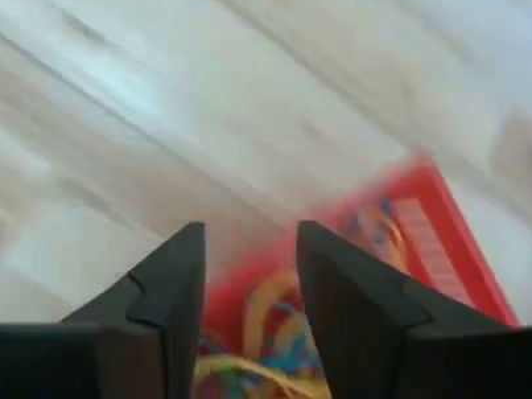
1. What's the vertical misalignment between the gripper heading and the bin at (450, 238), seen in the wrist cam? Reply in plain English.
Move 33 mm down.
2. Is the gripper going to be short of the bin at (450, 238) even after moving 120 mm in the direction it points?
no
3. Looking at the image, does the bin at (450, 238) sit to the right of the end effector?
yes
